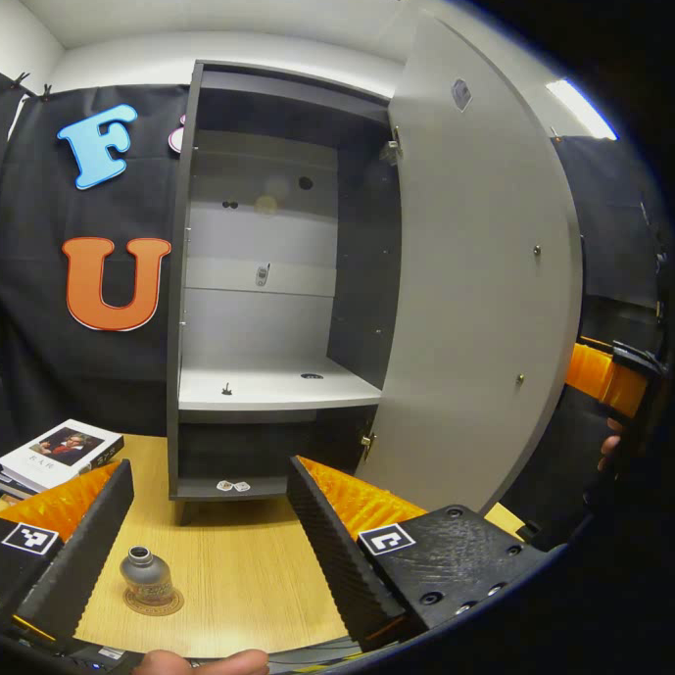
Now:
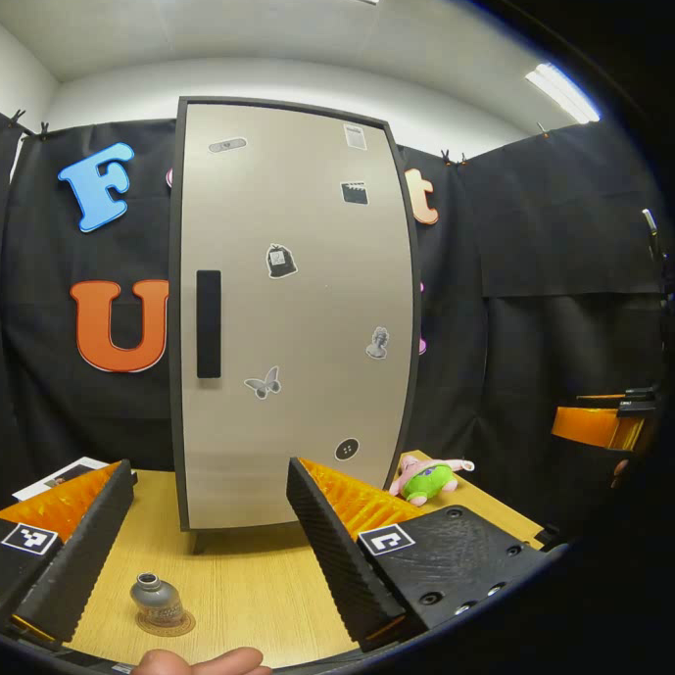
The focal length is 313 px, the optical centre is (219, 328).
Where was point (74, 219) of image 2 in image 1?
[71, 177]
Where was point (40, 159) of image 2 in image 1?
[40, 118]
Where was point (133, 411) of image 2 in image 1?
[122, 372]
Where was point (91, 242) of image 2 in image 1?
[86, 199]
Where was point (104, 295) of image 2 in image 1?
[97, 252]
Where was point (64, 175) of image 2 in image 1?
[63, 134]
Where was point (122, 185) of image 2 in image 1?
[123, 145]
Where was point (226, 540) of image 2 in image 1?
[213, 507]
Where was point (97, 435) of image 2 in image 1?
[82, 395]
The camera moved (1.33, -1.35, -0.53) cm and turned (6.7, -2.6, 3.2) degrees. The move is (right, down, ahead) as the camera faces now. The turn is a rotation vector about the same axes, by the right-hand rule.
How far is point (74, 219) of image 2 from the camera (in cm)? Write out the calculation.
Same point in image 1: (71, 177)
Lens distortion: too large to triangulate
Depth ≈ 84.5 cm
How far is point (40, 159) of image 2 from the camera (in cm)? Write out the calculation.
Same point in image 1: (40, 118)
Lens distortion: too large to triangulate
Depth ≈ 81.3 cm
